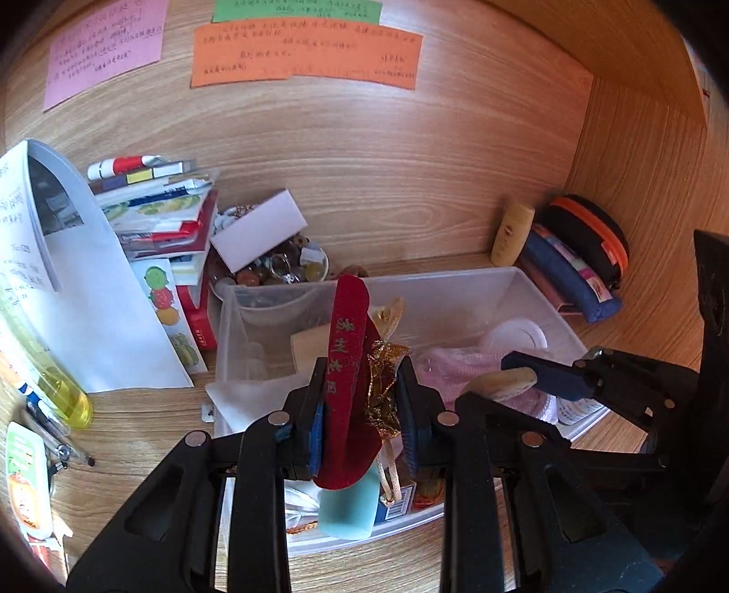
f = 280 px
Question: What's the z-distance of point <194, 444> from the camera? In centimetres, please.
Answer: Around 6.1 cm.

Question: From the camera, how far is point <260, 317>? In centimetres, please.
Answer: Around 20.2 cm.

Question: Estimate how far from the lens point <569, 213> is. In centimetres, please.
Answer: Around 31.3 cm.

